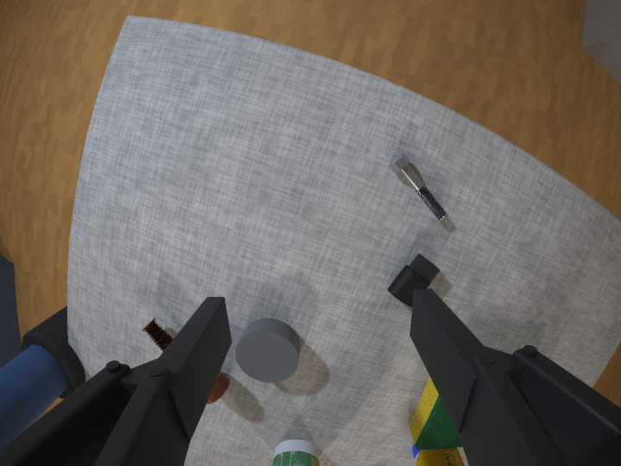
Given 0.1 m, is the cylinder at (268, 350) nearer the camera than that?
No
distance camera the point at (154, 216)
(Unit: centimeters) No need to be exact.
22 cm from the camera.
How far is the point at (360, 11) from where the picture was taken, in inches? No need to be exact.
The point at (360, 11) sits about 28 in away.
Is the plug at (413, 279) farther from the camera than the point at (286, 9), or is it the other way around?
The more distant is the point at (286, 9).
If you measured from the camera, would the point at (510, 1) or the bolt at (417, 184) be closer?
The bolt at (417, 184) is the nearer one.
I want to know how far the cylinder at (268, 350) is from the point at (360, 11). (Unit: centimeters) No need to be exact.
It's about 85 cm.
